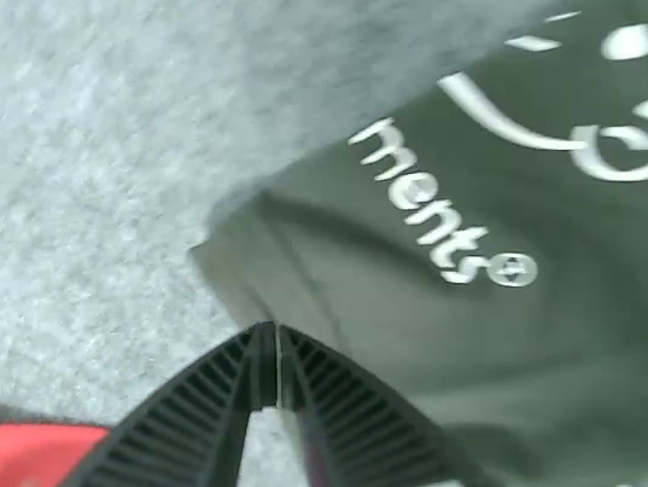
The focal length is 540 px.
depth of pixel (11, 359)	24 cm
pixel (295, 17) → pixel (41, 239) length	14 cm
d(pixel (404, 52), pixel (11, 359))	21 cm
pixel (295, 17) distance to camera	20 cm
distance between pixel (442, 129) and pixel (74, 389)	19 cm
more distant of pixel (442, 129) / pixel (41, 239)	pixel (41, 239)
pixel (30, 380) depth	24 cm
